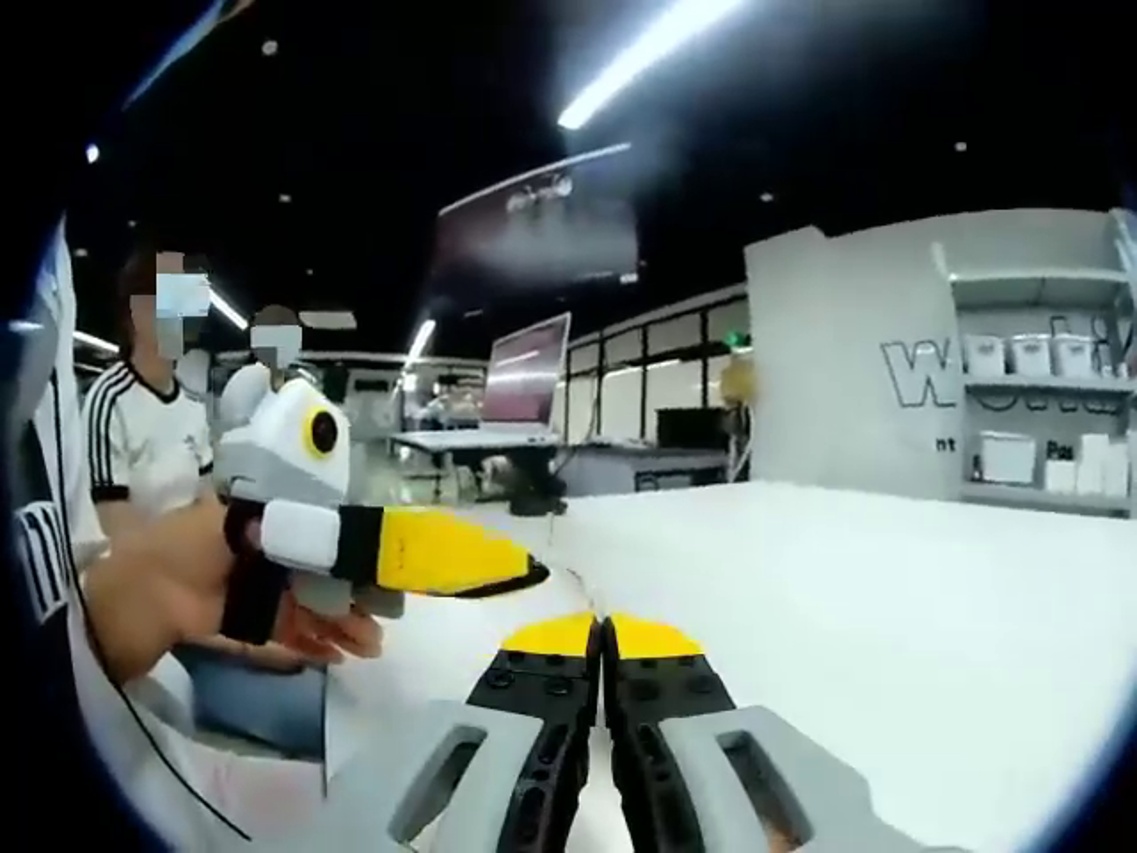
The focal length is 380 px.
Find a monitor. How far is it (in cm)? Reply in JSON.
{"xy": [526, 359], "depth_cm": 81.0}
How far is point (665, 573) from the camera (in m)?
0.376
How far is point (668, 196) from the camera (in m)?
2.349
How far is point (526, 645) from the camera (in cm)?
8.5
